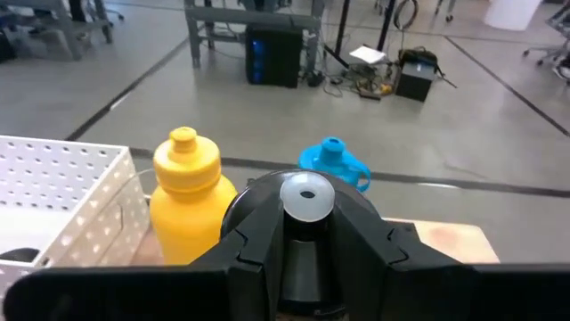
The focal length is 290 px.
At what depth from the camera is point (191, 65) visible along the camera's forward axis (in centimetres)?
291.1

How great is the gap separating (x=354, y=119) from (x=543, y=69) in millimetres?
3114

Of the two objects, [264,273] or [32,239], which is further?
[32,239]

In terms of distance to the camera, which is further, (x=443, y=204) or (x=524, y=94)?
(x=524, y=94)

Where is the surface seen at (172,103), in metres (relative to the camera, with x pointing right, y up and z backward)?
(-0.891, 0.434, -2.328)

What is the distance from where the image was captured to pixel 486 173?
1.963m

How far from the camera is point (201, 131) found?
6.793ft

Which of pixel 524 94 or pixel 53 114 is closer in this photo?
pixel 53 114

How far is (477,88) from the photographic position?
9.981 ft

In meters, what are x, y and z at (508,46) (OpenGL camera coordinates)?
(3.338, 1.648, -4.269)

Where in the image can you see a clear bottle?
(307, 198)

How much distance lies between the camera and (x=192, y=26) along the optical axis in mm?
2737

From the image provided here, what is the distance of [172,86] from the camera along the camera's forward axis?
255.1cm

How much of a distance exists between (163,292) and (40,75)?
3.342m

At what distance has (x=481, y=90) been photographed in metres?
3.011

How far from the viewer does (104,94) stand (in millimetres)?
2351

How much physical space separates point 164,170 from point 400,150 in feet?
6.894

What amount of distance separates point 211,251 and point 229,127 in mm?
2110
